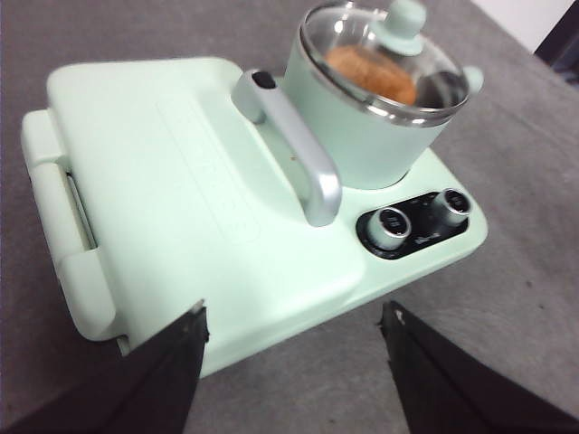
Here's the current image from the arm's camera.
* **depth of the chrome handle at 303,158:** 29.1 centimetres.
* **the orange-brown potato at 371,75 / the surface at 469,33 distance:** 60.5 centimetres.
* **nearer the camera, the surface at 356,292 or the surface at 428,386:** The surface at 428,386.
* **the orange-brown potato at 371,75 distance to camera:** 35.9 centimetres.
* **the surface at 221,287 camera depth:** 25.0 centimetres.
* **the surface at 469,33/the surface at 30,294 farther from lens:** The surface at 469,33.
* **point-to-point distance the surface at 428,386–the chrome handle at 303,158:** 21.8 centimetres.
